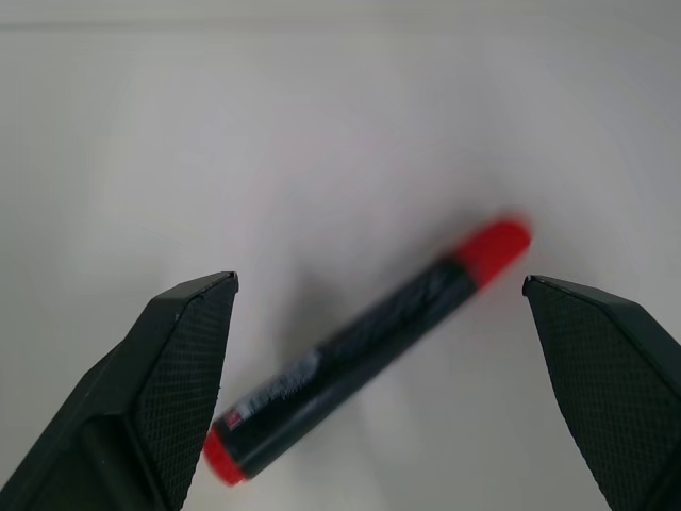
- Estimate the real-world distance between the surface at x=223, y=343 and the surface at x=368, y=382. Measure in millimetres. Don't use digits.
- fifty-five millimetres
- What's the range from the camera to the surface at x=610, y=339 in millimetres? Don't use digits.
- seventy-one millimetres
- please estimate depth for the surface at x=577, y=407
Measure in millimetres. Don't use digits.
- seventy-eight millimetres
